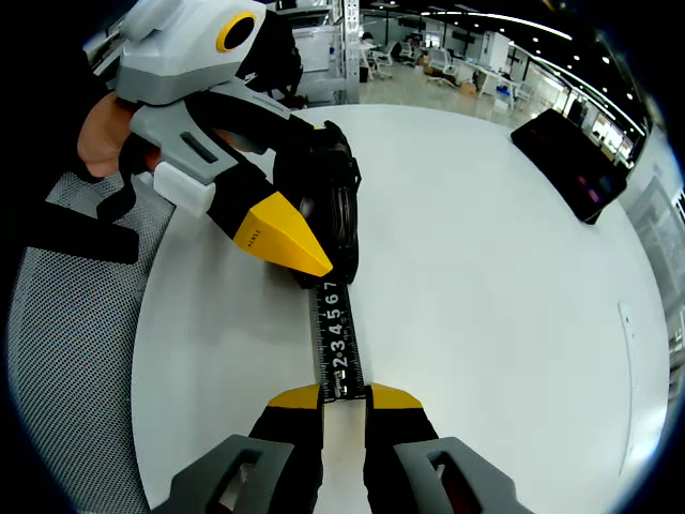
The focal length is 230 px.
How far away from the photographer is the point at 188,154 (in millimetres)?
78

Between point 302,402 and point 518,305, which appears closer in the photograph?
point 302,402

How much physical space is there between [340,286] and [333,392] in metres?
0.064

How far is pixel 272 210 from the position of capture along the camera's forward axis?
99 mm

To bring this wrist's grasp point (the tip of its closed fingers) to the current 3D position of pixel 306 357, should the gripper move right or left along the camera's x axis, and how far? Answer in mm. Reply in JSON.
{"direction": "left", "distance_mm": 28}

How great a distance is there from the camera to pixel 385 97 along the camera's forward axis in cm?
210.0

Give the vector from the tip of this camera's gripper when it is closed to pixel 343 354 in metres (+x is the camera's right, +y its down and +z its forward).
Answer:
(-0.005, -0.018, -0.010)

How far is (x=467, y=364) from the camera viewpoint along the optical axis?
131 millimetres

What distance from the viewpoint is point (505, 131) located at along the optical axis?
31.2 cm

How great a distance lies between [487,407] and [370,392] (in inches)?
3.74

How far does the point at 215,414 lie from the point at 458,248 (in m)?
0.229

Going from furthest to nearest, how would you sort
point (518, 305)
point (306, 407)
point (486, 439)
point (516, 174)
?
point (516, 174) > point (518, 305) > point (486, 439) > point (306, 407)

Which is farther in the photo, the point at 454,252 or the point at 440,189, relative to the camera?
the point at 440,189

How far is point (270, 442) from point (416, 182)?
238 mm

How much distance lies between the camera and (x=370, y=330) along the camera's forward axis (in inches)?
5.81

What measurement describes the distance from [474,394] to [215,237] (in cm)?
25.5

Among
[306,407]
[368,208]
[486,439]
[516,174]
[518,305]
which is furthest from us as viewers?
[516,174]

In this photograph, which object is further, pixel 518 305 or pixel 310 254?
pixel 518 305

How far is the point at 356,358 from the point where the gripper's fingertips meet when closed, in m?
0.020

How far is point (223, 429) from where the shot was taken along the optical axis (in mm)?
112

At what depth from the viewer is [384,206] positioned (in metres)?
0.200

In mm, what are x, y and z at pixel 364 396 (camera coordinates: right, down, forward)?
(11, 66, 107)

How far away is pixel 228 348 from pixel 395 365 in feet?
0.383

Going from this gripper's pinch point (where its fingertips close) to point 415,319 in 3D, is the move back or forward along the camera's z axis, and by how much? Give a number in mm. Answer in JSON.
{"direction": "forward", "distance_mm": 24}

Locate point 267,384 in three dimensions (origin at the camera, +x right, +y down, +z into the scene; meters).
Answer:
(-0.051, 0.074, 0.130)

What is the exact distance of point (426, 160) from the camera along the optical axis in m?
0.234

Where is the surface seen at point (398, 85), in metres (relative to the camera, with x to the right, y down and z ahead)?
(0.806, -2.768, 2.433)
